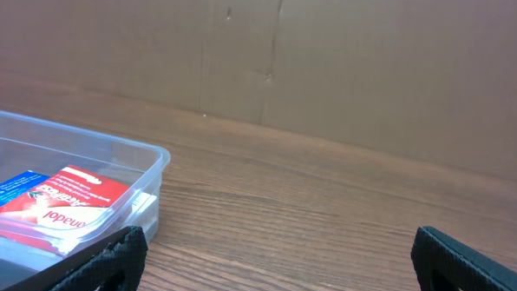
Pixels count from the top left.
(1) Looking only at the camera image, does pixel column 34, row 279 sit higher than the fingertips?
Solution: No.
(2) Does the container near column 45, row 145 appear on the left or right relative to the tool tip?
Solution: To bring the tool in line with the container near column 45, row 145, nudge it left.
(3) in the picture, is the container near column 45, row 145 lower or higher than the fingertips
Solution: The container near column 45, row 145 is higher in the picture.
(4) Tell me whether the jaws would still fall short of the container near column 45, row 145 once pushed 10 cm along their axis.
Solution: Yes
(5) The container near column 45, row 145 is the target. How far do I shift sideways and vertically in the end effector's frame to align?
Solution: To line the gripper up with the container near column 45, row 145 in its own frame, it should move 26.6 cm left and 6.8 cm down.
